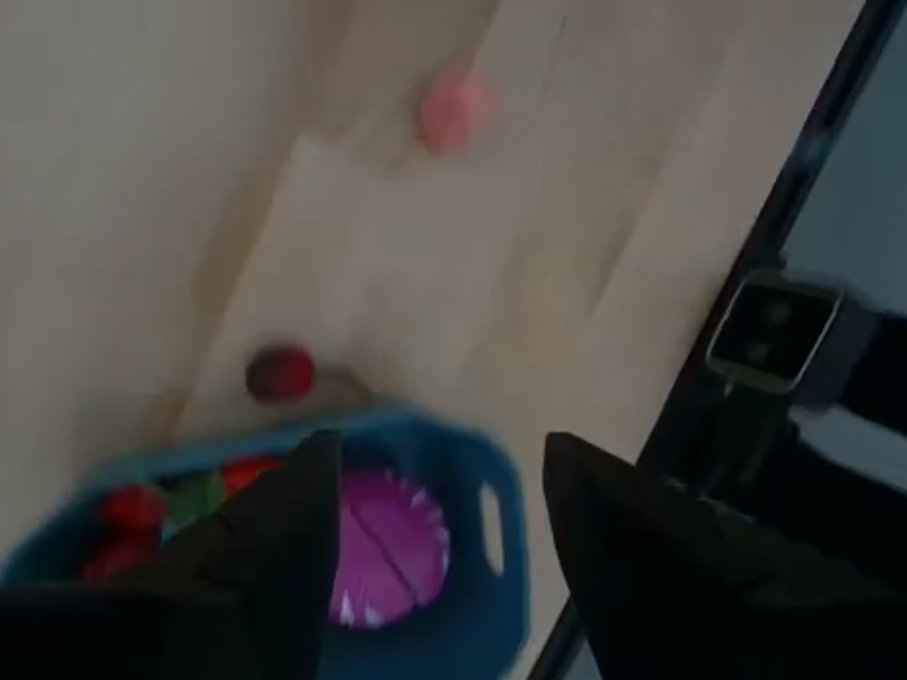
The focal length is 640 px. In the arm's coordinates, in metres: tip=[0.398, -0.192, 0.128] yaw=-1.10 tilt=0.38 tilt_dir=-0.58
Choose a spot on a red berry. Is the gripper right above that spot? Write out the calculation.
Red berry: at (278, 372)
Spot straight below the gripper: (304, 361)
Gap right in the image ~ -0.009 m
Gap up in the image ~ -0.004 m
Image right, in the arm's axes = (cos(yaw), sin(yaw)) = (cos(-1.10), sin(-1.10)) = (0.454, -0.891)
Image up, in the arm's axes = (-sin(yaw), cos(yaw)) = (0.891, 0.454)
Move = gap right * image right + gap up * image up = -0.009 * (0.454, -0.891) + (-0.004) * (0.891, 0.454) = (-0.008, 0.006) m
New position = tip + move = (0.398, -0.192) + (-0.008, 0.006) = (0.390, -0.186) m
Length of the move = sqrt((-0.008)**2 + 0.006**2) = 0.010 m
Lined up (within 0.02 m)? 0.010 < 0.02, so yes
